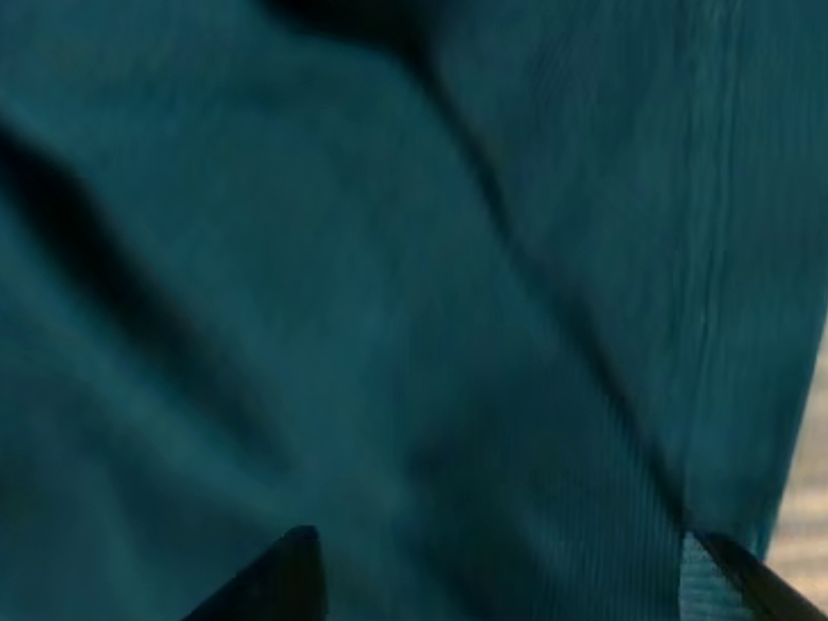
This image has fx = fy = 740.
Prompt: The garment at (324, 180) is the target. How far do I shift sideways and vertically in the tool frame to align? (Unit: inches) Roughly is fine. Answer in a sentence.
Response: To line the gripper up with the garment at (324, 180) in its own frame, it should move 1 in to the left and 2 in up.

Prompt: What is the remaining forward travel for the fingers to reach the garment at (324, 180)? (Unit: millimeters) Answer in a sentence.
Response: Along where the gripper points, the separation between its tips and the garment at (324, 180) is 16 mm.

